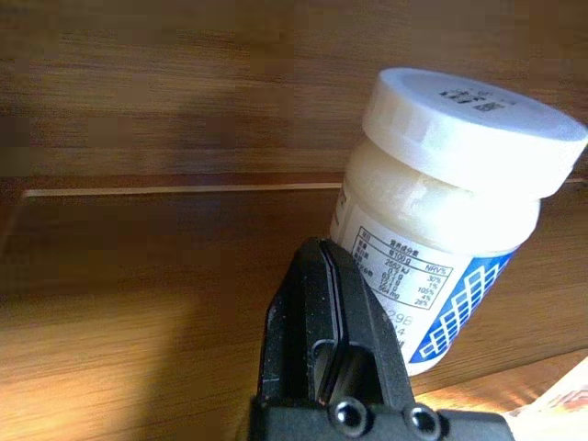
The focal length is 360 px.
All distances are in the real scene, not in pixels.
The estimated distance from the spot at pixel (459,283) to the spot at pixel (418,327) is 1.9 centimetres.
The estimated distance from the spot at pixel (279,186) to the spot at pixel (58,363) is 15.5 centimetres.
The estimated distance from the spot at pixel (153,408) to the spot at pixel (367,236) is 9.1 centimetres.
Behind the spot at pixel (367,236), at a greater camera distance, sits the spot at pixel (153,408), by 2.3 centimetres.
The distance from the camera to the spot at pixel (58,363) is 12.6 centimetres.
